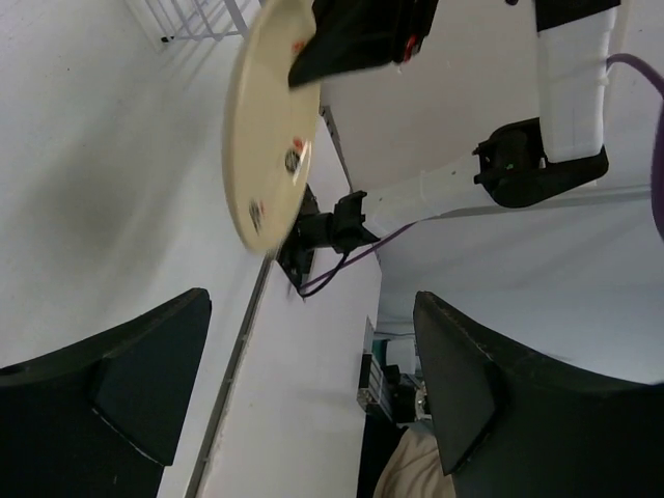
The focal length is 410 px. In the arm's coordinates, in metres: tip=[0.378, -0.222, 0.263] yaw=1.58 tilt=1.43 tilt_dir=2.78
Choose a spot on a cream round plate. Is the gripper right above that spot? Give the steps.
Cream round plate: at (271, 119)
Going straight down, the gripper lands: left of the image
Gap right in the image ≈ 0.057 m
Gap up in the image ≈ 0.125 m
Image right, in the arm's axes = (cos(yaw), sin(yaw)) = (cos(1.58), sin(1.58)) = (-0.009, 1.000)
Image up, in the arm's axes = (-sin(yaw), cos(yaw)) = (-1.000, -0.009)
Move = gap right * image right + gap up * image up = 0.057 * (-0.009, 1.000) + 0.125 * (-1.000, -0.009) = (-0.126, 0.056) m
Goal = tip + move = (0.378, -0.222) + (-0.126, 0.056) = (0.252, -0.166) m
Distance to move = sqrt((-0.126)^2 + 0.056^2) = 0.138 m
Lined up (within 0.02 m)? 0.138 >= 0.02, so no
